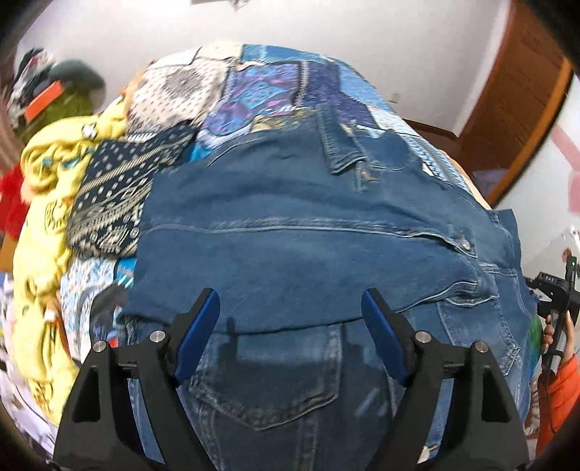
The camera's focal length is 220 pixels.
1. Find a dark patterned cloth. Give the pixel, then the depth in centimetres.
(109, 196), 24.5 cm
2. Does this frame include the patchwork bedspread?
Yes.
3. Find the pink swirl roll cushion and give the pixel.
Not in the image.
